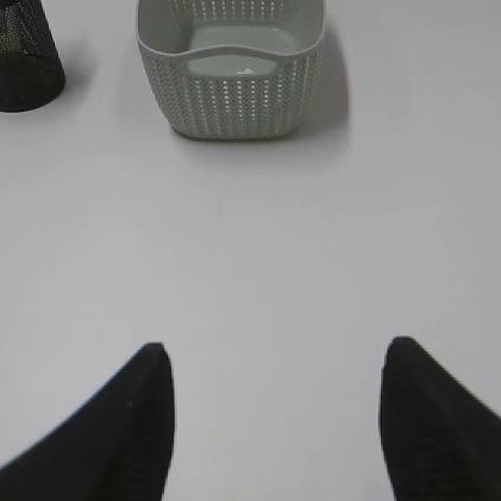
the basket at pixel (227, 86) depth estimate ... 43.5 cm
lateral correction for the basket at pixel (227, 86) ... left
